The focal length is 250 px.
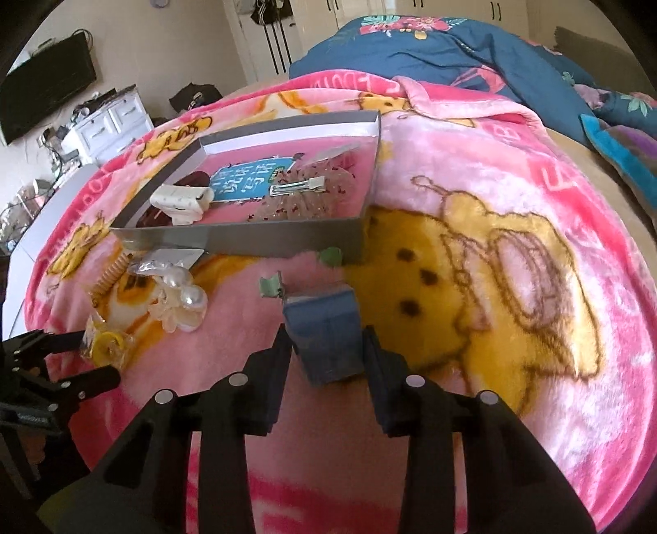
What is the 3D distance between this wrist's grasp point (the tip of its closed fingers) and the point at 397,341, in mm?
38

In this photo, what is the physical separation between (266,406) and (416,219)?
17.2 centimetres

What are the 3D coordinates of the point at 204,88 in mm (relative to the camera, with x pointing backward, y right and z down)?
(-1625, -1090, -1619)

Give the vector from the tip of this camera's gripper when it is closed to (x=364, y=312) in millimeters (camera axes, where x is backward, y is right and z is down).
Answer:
(-18, 21, -11)

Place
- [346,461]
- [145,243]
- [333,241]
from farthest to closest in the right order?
[145,243]
[333,241]
[346,461]

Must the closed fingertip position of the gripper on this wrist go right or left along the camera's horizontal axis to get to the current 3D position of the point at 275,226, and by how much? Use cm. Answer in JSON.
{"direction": "left", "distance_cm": 3.4}

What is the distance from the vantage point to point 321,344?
0.339 feet

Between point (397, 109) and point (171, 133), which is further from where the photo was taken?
point (171, 133)

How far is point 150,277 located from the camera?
7.73 inches

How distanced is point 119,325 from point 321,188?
218mm

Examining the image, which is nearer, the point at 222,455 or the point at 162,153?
the point at 222,455

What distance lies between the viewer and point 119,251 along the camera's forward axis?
252 millimetres

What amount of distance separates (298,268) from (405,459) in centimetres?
11.0

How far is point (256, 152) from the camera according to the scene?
32.7cm

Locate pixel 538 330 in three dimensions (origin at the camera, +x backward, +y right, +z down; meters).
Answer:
(-0.105, 0.124, 0.035)

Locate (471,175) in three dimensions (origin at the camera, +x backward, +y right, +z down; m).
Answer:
(-0.210, 0.145, -0.095)

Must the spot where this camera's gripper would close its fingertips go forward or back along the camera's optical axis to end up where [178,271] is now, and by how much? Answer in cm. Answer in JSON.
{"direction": "forward", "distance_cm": 2.9}

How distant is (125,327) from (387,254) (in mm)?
230

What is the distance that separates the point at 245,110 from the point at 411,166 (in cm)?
48.7

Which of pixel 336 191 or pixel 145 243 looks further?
pixel 145 243

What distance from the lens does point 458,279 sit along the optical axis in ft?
0.478

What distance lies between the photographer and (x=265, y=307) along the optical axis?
16.0cm

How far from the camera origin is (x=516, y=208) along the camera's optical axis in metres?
0.175

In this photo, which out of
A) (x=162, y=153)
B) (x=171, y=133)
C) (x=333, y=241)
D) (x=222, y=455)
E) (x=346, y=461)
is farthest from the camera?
(x=171, y=133)

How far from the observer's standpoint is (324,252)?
0.439 feet

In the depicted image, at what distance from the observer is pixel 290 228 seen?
159 mm

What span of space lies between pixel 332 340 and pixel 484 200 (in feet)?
0.609
